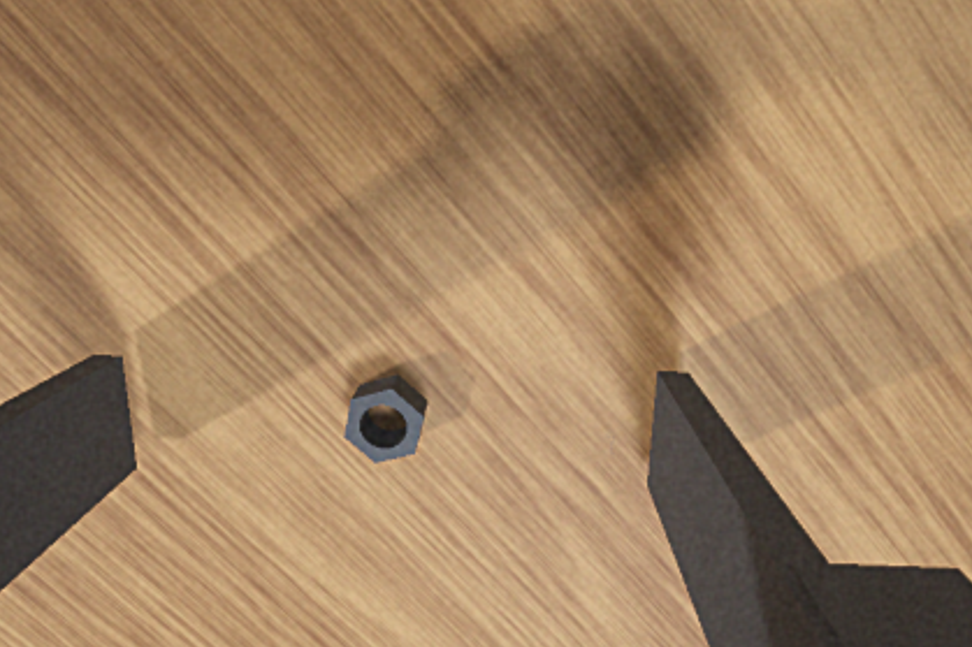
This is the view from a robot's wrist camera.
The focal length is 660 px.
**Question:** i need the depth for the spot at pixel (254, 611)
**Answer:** 14 cm

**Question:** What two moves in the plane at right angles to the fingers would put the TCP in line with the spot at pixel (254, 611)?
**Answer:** left by 3 cm; down by 5 cm

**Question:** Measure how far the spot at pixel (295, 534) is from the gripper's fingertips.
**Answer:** 3 cm

